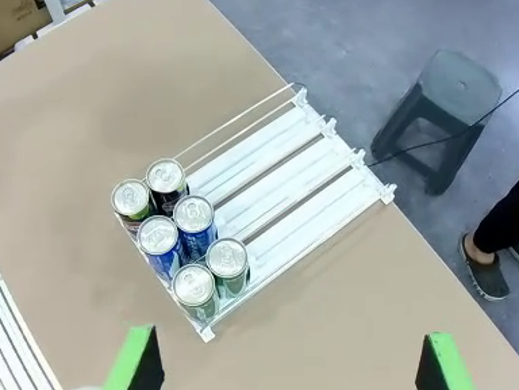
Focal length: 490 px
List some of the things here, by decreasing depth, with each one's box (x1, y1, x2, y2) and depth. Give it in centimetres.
1. black shoe: [460, 234, 510, 301], 163.9 cm
2. gray plastic stool: [370, 50, 501, 195], 147.2 cm
3. white slatted rack: [177, 85, 396, 341], 78.0 cm
4. soda can: [146, 158, 189, 217], 63.8 cm
5. soda can: [111, 179, 154, 237], 62.5 cm
6. soda can: [173, 195, 218, 261], 60.5 cm
7. soda can: [138, 215, 185, 284], 59.0 cm
8. soda can: [207, 238, 250, 298], 58.8 cm
9. soda can: [172, 264, 218, 324], 57.2 cm

